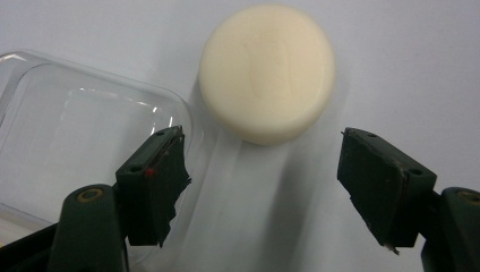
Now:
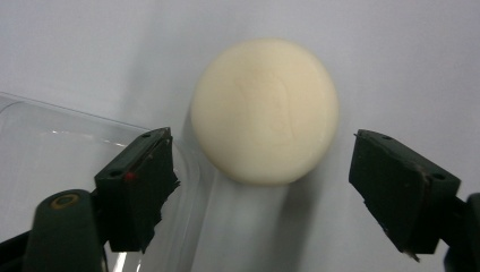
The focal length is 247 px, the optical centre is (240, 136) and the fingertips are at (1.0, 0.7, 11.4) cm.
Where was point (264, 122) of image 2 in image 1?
[265, 76]
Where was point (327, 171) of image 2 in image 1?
[325, 135]
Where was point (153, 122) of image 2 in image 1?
[167, 80]
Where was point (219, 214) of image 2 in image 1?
[219, 174]
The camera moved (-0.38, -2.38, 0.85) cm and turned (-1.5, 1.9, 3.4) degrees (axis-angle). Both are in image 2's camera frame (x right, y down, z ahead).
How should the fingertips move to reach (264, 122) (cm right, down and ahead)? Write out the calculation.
Same point in image 1: (265, 76)
Lens distortion: small
Corrected for the turn = (265, 76) rotated by (1.5, -1.9, -3.4) degrees = (253, 68)
Parallax in y = 68 - 122 = -54 px
Pixels from centre = 68 - 136 = -68 px
Depth = (focal length × move down - pixels from centre × move ahead) / parallax = (247 × (-2.38) - (-68) × 0.85) / (-54) = (-587.86 - (-57.8)) / (-54) = -530.06 / (-54) = 9.8 cm
Right of the camera = (x - centre x) × depth / focal length = (264 - 240) × 9.8 / 247 = 1.0 cm
Down from the camera = (y - centre y) × depth / focal length = (122 - 136) × 9.8 / 247 = -0.6 cm
From the fingertips = (right, down, depth) - fingertips = (1.0, -0.6, 9.8) - (1.0, 0.7, 11.4) = (0.0, -1.3, -1.6) cm
Between the fingers? maybe
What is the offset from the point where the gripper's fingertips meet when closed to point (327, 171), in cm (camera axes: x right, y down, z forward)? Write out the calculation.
Same point in image 1: (325, 135)
Lens distortion: small
Corrected for the turn = (325, 135) rotated by (1.5, -1.9, -3.4) degrees = (316, 124)
Parallax in y = 124 - 171 = -47 px
Pixels from centre = 124 - 136 = -12 px
Depth = (focal length × move down - pixels from centre × move ahead) / parallax = (247 × (-2.38) - (-12) × 0.85) / (-47) = (-587.86 - (-10.2)) / (-47) = -577.66 / (-47) = 12.3 cm
Right of the camera = (x - centre x) × depth / focal length = (327 - 240) × 12.3 / 247 = 4.3 cm
Down from the camera = (y - centre y) × depth / focal length = (171 - 136) × 12.3 / 247 = 1.7 cm
From the fingertips = (right, down, depth) - fingertips = (4.3, 1.7, 12.3) - (1.0, 0.7, 11.4) = (3.3, 1.0, 0.9) cm
Between the fingers? maybe
